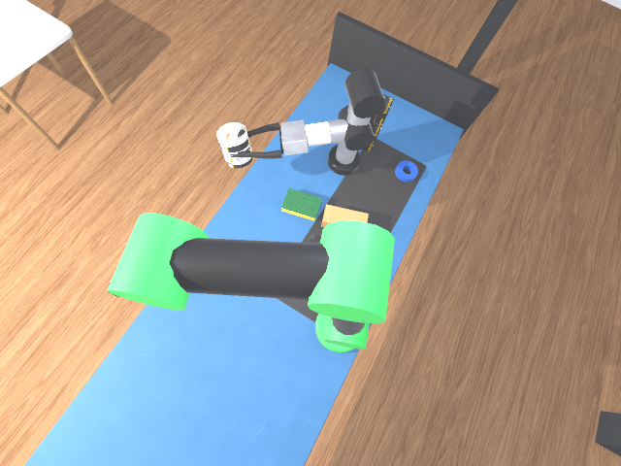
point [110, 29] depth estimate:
2153 mm
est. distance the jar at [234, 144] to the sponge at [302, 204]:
264 mm
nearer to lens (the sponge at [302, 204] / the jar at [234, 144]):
the jar
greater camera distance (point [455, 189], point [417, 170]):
point [455, 189]
